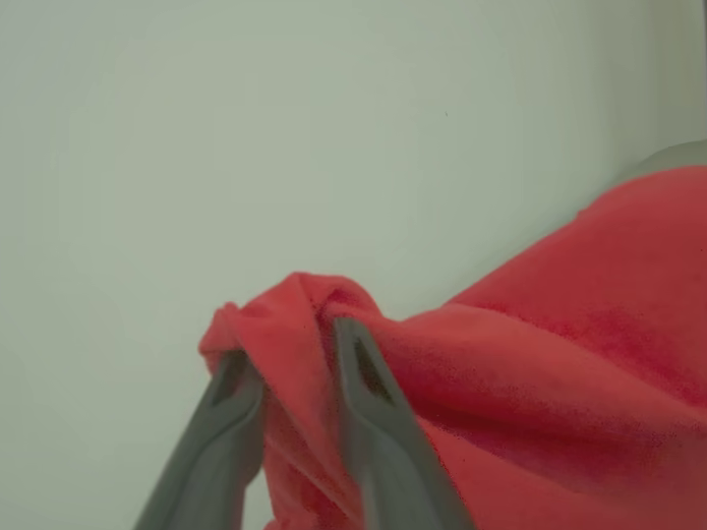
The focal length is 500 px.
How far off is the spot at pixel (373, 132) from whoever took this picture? 67.0 cm.
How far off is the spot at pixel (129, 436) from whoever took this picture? 47.8 cm.
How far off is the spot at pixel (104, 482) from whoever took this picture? 46.4 cm.
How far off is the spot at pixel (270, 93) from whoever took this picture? 55.5 cm.
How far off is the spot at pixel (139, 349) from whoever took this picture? 47.8 cm.
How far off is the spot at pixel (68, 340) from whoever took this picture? 43.2 cm.
